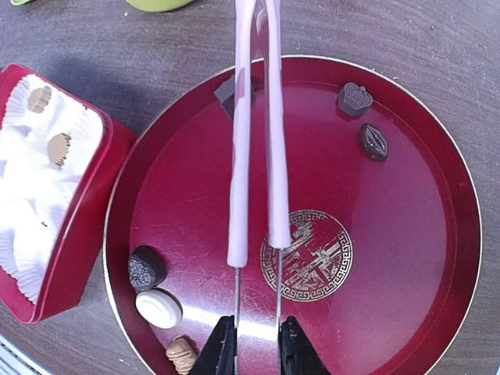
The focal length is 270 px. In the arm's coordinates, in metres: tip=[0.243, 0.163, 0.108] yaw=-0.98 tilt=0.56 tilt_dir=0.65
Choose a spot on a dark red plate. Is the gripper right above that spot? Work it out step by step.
Dark red plate: pixel (380, 304)
Spot straight below the gripper: (263, 279)
Offset right in the image: about 0.094 m
Offset up in the image: about -0.028 m
Image right, in the arm's axes = (cos(yaw), sin(yaw)) = (cos(-0.98), sin(-0.98)) = (0.557, -0.830)
Image up, in the arm's axes = (-sin(yaw), cos(yaw)) = (0.830, 0.557)
Move = offset right * image right + offset up * image up = 0.094 * (0.557, -0.830) + (-0.028) * (0.830, 0.557) = (0.029, -0.094) m
Target = tip + move = (0.243, 0.163) + (0.029, -0.094) = (0.272, 0.069) m
Length of the move = sqrt(0.029^2 + (-0.094)^2) = 0.098 m
Lined up (within 0.02 m)? 0.098 >= 0.02, so no
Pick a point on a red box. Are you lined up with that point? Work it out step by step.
Red box: pixel (76, 246)
Spot straight below the gripper: (263, 279)
Offset right in the image: about -0.137 m
Offset up in the image: about 0.022 m
Image right, in the arm's axes = (cos(yaw), sin(yaw)) = (cos(-0.98), sin(-0.98)) = (0.557, -0.830)
Image up, in the arm's axes = (-sin(yaw), cos(yaw)) = (0.830, 0.557)
Move = offset right * image right + offset up * image up = -0.137 * (0.557, -0.830) + 0.022 * (0.830, 0.557) = (-0.058, 0.126) m
Target = tip + move = (0.243, 0.163) + (-0.058, 0.126) = (0.185, 0.289) m
Length of the move = sqrt((-0.058)^2 + 0.126^2) = 0.139 m
Lined up (within 0.02 m)? 0.139 >= 0.02, so no
